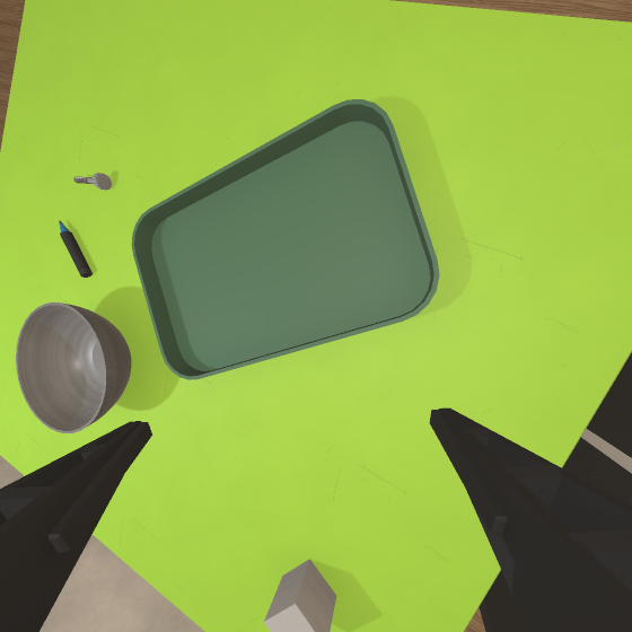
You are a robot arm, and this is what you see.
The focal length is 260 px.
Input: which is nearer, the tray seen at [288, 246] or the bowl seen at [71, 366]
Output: The tray
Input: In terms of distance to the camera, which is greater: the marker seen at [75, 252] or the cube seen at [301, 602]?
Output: The marker
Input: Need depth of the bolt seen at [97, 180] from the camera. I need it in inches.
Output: 12.8 in
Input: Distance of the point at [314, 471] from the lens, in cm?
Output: 28.1 cm
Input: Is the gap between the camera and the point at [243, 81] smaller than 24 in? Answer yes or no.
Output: Yes
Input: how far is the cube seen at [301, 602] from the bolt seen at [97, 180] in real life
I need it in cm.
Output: 51.8 cm
